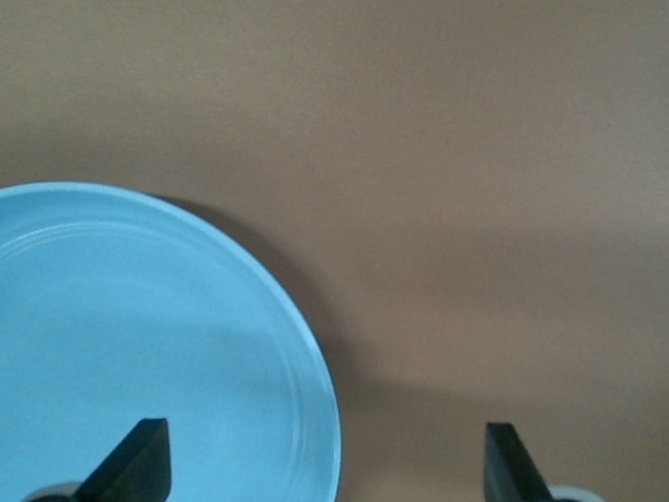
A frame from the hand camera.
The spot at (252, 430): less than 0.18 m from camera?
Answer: No
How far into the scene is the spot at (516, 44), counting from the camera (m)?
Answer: Estimated at 0.204 m.
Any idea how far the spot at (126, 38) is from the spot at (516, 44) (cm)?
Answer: Somewhere around 15.3 cm.
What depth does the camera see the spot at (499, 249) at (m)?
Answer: It's roughly 0.217 m from the lens.
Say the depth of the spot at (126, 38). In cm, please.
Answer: It's 21.8 cm away.
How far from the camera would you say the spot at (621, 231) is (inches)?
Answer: It's 8.3 in away.
